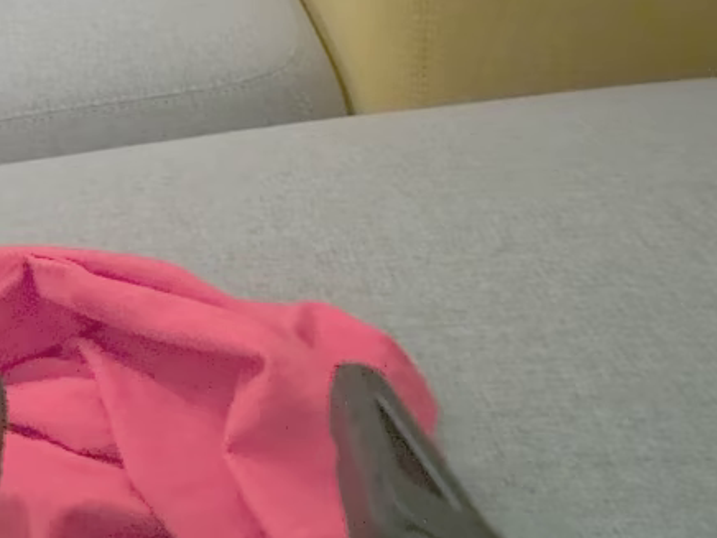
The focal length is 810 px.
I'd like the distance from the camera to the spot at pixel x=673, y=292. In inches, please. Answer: 12.2 inches
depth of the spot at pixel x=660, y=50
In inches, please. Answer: 23.8 inches
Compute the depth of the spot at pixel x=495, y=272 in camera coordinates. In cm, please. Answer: 31.7 centimeters
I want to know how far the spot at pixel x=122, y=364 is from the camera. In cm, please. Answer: 22.1 centimeters
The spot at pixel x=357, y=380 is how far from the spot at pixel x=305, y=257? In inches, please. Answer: 8.6 inches
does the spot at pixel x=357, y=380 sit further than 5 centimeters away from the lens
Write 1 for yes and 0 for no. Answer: 1
